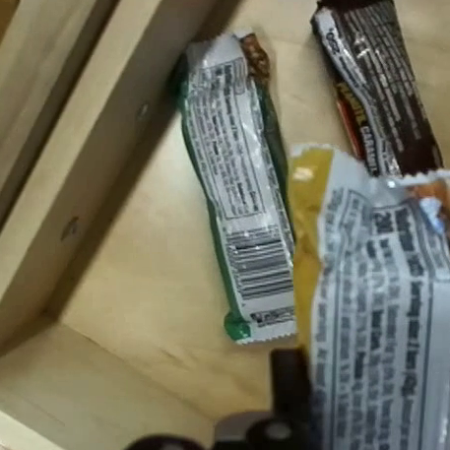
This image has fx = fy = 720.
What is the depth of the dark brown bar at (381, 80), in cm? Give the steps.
Actual span ≈ 3.4 cm
Edge pixels: (334, 95), (412, 71)
Span in pixels = sqrt((412 - 334)^2 + (95 - 71)^2) = 82 px
Depth = focal length * actual span / span in pixels = 720 * 3.4 / 82 = 29.9 cm
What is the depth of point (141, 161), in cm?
33.8
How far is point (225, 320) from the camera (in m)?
0.345
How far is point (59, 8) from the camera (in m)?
0.219
